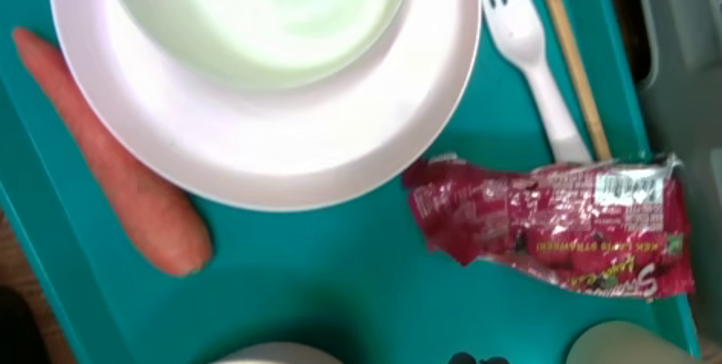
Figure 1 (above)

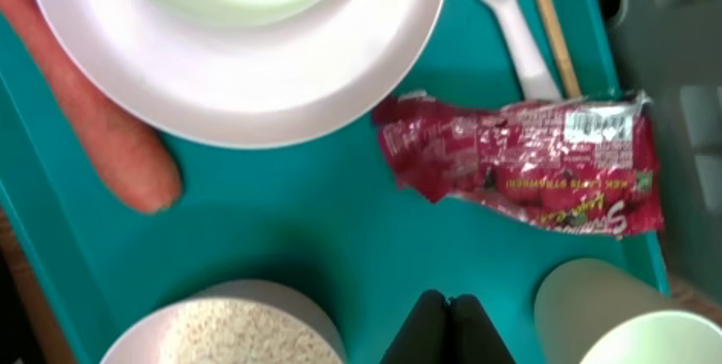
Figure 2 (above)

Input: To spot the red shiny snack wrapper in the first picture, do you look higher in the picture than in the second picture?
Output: No.
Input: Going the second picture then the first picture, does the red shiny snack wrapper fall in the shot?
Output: Yes.
